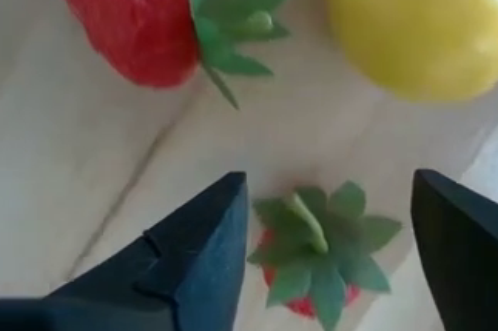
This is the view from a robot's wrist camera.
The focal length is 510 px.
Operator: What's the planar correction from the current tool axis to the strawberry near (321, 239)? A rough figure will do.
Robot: 0.00m to the left and 0.02m down, roughly.
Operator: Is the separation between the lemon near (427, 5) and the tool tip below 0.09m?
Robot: Yes.
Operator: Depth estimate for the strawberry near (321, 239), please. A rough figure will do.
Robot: 0.13m from the camera.
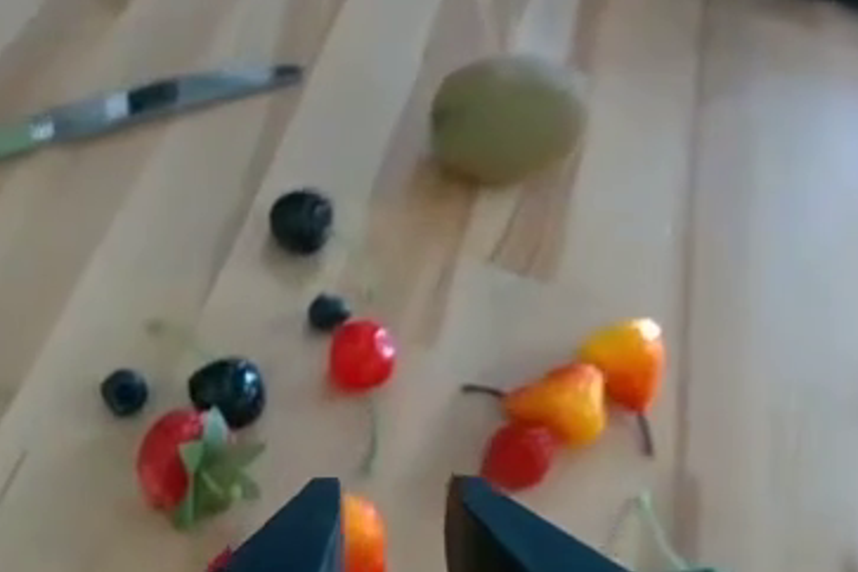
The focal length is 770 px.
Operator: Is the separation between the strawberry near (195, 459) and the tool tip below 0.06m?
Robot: No.
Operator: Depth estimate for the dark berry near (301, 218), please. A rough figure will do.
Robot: 0.29m from the camera.
